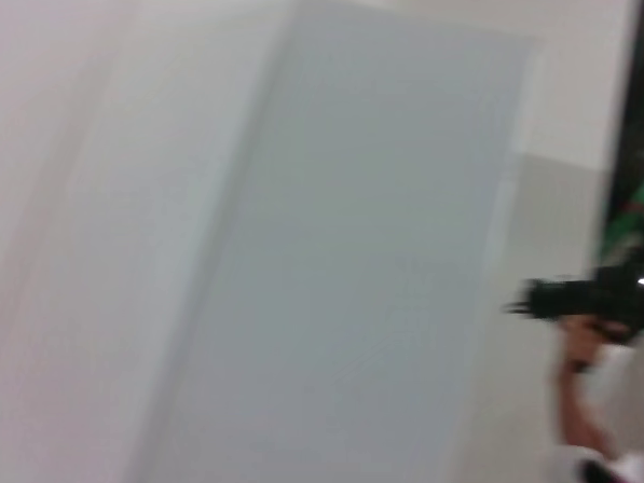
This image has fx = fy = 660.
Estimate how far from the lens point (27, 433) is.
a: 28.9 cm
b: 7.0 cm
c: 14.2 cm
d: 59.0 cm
d
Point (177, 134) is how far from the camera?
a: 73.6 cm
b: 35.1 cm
a
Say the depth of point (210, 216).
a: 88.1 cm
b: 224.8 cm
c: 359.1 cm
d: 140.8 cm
a
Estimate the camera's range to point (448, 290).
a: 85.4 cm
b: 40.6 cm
a
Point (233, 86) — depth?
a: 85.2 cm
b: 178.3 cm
a
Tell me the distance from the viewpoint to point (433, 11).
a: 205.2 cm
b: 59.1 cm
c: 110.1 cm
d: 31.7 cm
a
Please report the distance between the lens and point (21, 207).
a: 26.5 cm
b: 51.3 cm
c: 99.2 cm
b
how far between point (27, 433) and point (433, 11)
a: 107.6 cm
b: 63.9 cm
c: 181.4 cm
c
